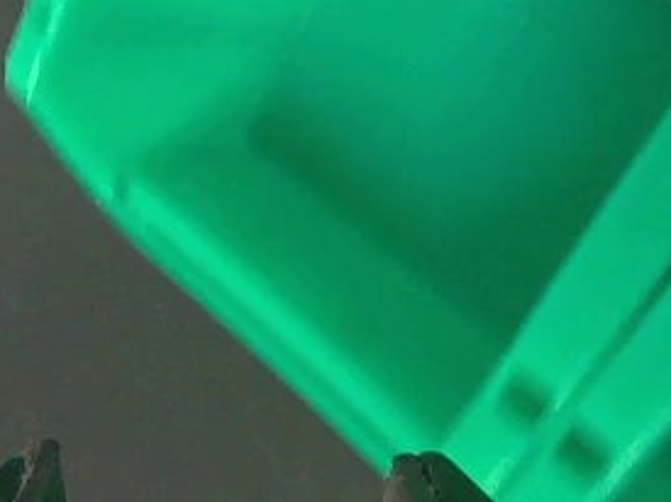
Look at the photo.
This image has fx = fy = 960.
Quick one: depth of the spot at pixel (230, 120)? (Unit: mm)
~228 millimetres
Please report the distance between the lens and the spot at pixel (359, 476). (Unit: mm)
~245 millimetres
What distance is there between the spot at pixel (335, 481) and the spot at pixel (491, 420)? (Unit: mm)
~118 millimetres
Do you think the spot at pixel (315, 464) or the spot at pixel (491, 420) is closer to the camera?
the spot at pixel (491, 420)
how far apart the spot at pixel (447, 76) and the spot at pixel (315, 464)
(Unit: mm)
~104 millimetres
